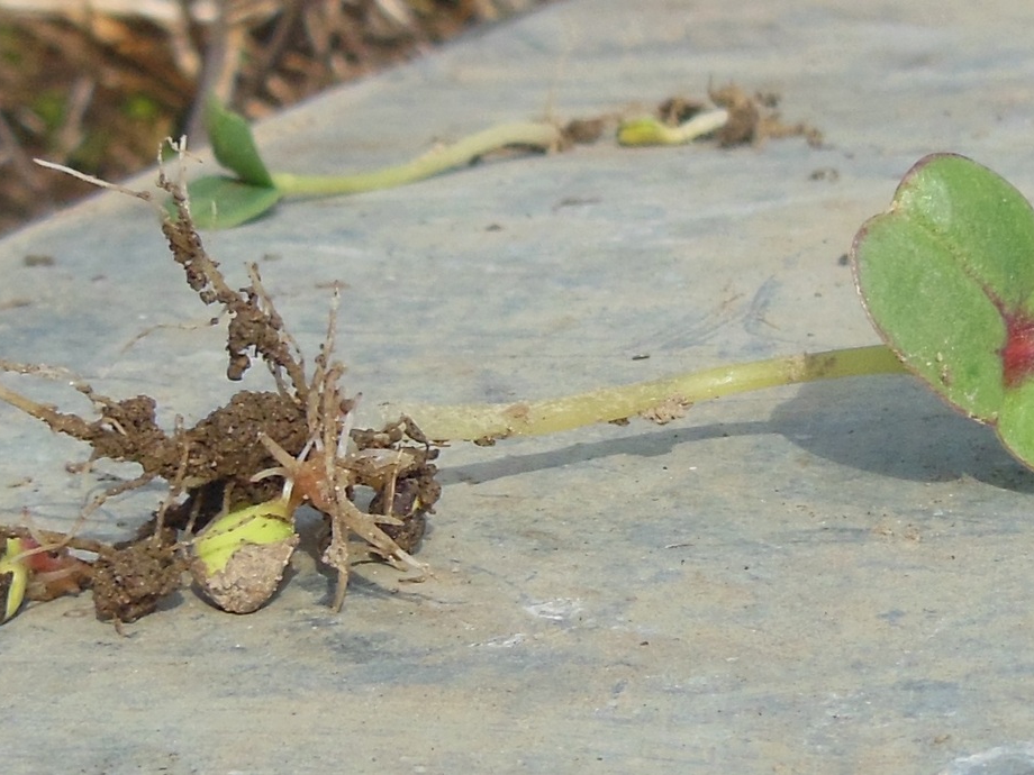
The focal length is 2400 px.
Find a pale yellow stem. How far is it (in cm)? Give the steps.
Position in the image: (642, 397)
Edges: (425, 429), (897, 358)
Span in the image = √((897 − 425)² + (429 − 358)²) = 477 px
Physical span ≈ 3.3 cm
Depth = focal length × physical span / span in the image = 2400 × 3.3 / 477 = 16.6 cm
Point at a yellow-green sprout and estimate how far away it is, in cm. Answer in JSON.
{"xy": [245, 555], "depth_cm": 15.9}
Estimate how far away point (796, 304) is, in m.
0.202
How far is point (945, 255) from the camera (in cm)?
16.1
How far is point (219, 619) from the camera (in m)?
0.160
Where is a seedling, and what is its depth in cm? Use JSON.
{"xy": [958, 343], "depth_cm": 15.8}
